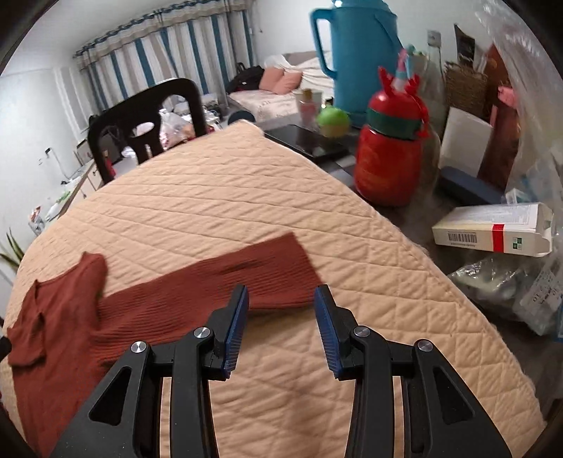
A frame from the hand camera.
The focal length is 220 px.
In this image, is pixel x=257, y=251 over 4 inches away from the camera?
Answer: yes
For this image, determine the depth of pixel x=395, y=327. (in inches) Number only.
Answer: 5.4
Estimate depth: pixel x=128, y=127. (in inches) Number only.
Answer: 18.4
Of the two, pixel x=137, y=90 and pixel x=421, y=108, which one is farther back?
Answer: pixel x=137, y=90
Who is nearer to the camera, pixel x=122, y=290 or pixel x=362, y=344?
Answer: pixel x=362, y=344
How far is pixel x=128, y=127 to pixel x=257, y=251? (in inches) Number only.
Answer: 23.9
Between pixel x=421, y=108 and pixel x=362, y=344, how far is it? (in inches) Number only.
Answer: 9.0
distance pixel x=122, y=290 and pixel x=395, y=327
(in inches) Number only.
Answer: 10.5
